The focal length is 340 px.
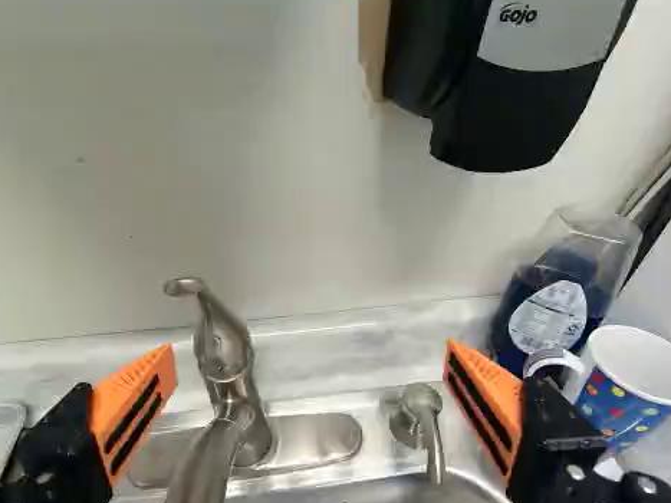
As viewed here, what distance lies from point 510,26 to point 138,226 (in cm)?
30.8

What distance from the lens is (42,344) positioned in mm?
353

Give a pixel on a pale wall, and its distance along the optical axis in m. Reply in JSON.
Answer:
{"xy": [94, 144], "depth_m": 0.258}

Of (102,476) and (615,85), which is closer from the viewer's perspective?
(102,476)

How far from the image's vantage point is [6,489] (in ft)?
0.301

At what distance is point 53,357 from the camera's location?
347 millimetres

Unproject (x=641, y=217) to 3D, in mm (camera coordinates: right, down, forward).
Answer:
(310, -33, 372)

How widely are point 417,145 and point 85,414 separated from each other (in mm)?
299

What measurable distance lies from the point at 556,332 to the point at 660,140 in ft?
0.684

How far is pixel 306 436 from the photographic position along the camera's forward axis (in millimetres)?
373

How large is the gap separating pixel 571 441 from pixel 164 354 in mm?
168

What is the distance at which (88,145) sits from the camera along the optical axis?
25.8 centimetres

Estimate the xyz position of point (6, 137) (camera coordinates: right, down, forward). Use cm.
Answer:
(-25.0, -8.7, 24.2)

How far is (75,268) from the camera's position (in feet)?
1.033

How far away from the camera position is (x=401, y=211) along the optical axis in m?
0.353

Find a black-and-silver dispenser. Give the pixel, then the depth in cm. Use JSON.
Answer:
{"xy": [494, 114], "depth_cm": 21.1}

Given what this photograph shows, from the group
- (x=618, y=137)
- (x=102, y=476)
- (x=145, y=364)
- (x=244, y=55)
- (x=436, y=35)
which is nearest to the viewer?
(x=102, y=476)

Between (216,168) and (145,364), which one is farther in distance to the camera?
(216,168)

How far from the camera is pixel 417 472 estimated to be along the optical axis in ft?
1.184
